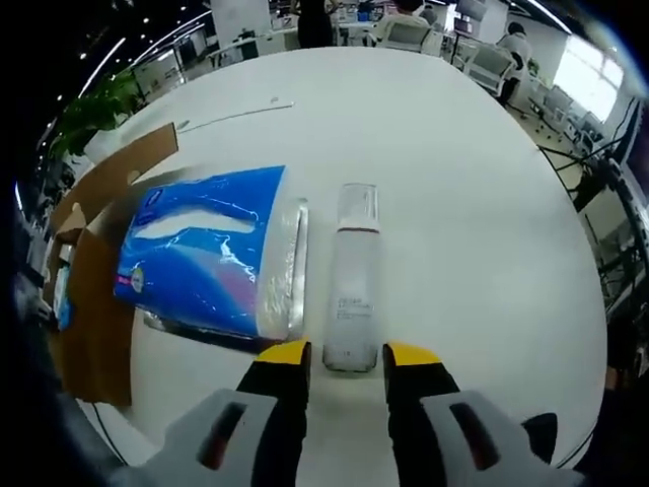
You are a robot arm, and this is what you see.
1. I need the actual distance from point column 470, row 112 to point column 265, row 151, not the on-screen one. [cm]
Straight line: 34.2cm.
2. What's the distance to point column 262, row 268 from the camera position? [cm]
9.2cm, roughly.
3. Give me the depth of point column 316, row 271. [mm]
Somewhere near 148mm.
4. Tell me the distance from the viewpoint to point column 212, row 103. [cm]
I'd estimate 32.1cm.
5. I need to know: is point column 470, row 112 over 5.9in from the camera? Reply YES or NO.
YES
